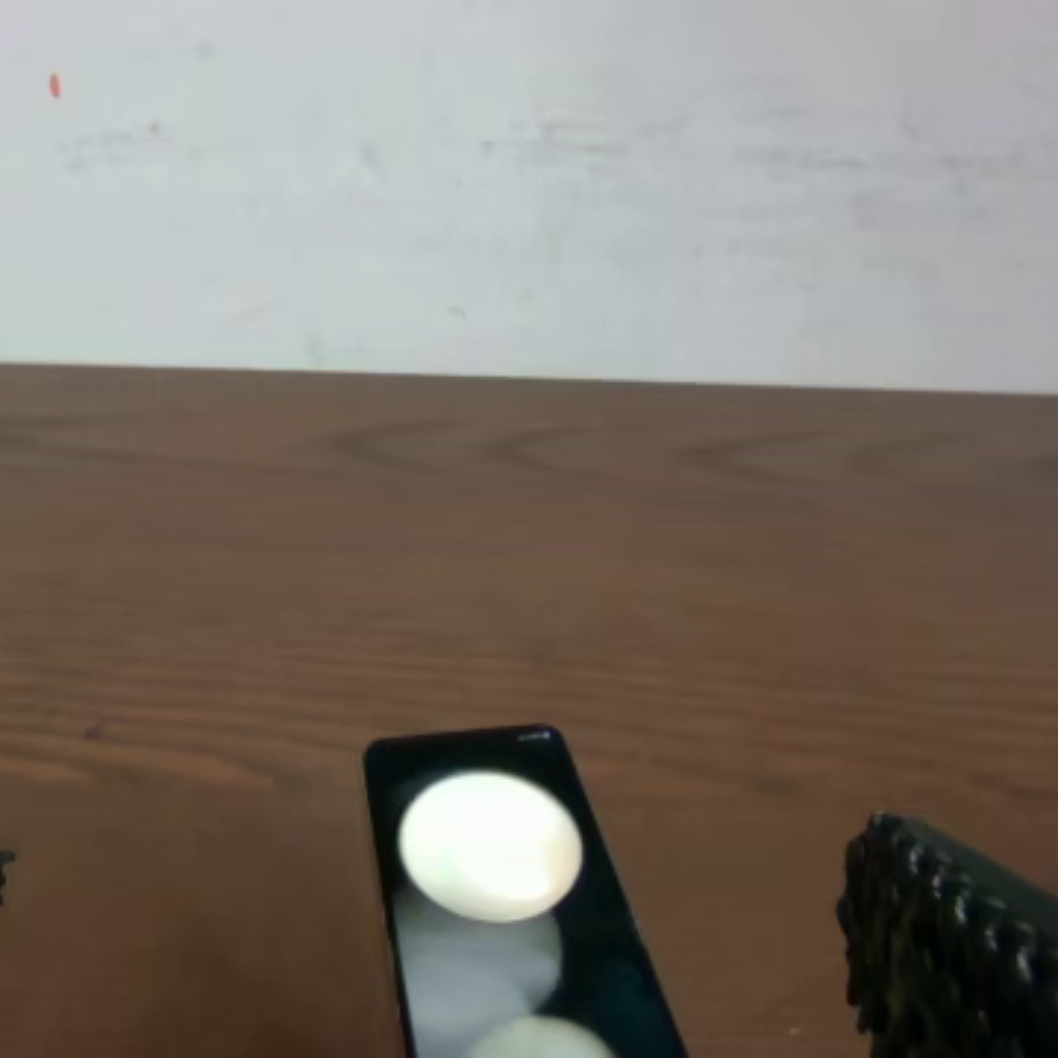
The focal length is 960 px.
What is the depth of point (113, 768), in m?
0.32
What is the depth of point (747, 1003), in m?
0.26
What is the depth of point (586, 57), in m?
0.52
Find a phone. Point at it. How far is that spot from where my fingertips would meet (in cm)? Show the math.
Where the fingertips would meet: at (412, 868), depth ~ 9.5 cm
Phone: at (521, 956), depth ~ 26.2 cm
Ahead = object depth - fingertip depth = 26.2 - 9.5 = 16.7 cm
Right of the fingertips ~ 2.8 cm
Down from the fingertips ~ 8.3 cm
Distance = sqrt(ahead**2 + right**2 + down**2) = sqrt(16.7**2 + 2.8**2 + 8.3**2) = 18.9 cm
